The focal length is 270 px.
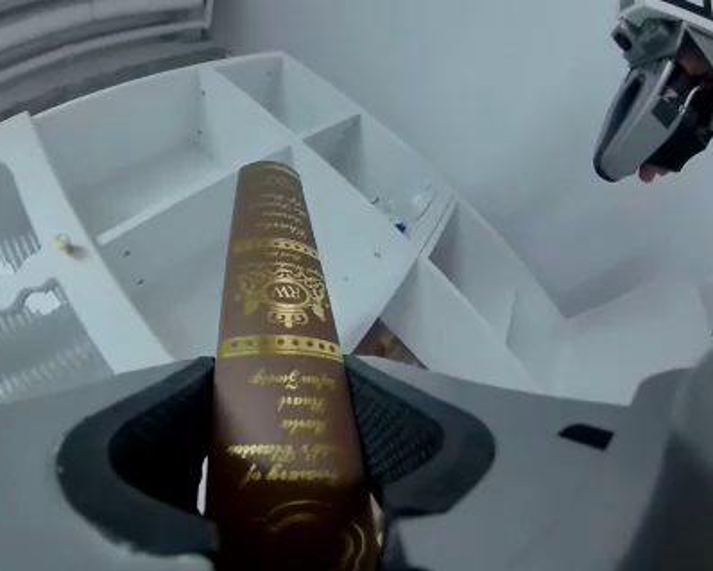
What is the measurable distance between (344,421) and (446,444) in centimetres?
4.3

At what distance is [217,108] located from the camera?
478 millimetres

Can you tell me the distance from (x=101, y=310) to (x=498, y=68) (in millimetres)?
1076

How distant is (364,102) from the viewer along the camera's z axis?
91.3 centimetres

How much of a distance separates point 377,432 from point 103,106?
0.637 m

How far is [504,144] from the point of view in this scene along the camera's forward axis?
805 mm

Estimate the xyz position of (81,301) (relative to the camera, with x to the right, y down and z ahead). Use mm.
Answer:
(-278, 34, 192)

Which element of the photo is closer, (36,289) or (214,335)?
(36,289)

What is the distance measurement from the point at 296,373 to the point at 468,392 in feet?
0.182

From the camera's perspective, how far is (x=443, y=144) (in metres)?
0.901

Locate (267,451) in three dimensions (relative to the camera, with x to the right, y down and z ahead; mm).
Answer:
(-24, 52, 76)

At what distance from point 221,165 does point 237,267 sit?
0.656 m

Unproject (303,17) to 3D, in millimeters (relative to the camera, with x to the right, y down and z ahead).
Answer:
(-130, -1041, 733)

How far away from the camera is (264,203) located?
130 mm

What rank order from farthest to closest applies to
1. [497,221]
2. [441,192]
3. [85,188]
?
[497,221] > [441,192] > [85,188]

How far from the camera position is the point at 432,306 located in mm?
586

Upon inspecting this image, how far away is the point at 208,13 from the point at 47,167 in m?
1.188

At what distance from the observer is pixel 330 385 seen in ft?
0.330

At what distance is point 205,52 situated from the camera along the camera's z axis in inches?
34.47

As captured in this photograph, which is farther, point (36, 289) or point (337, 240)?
point (337, 240)

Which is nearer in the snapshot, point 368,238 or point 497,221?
point 368,238

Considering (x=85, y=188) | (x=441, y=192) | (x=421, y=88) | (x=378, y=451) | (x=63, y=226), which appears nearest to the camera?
(x=378, y=451)

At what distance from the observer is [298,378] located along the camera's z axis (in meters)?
0.094
